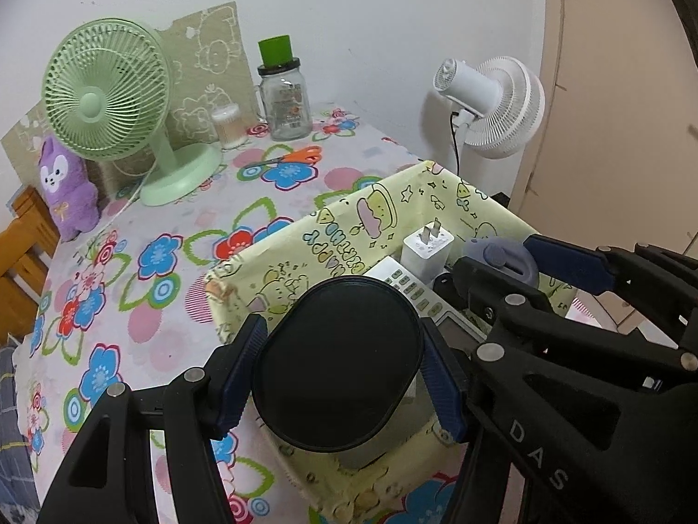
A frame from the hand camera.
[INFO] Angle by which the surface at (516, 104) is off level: 64 deg
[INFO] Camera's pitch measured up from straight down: 38 deg
